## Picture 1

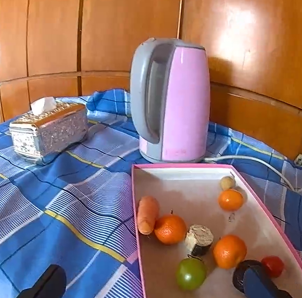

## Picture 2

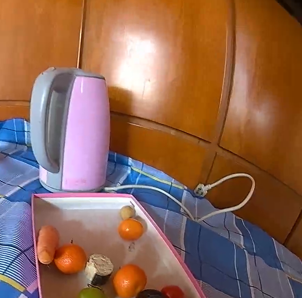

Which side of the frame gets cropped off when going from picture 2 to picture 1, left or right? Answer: right
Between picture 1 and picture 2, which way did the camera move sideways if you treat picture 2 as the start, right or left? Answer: left
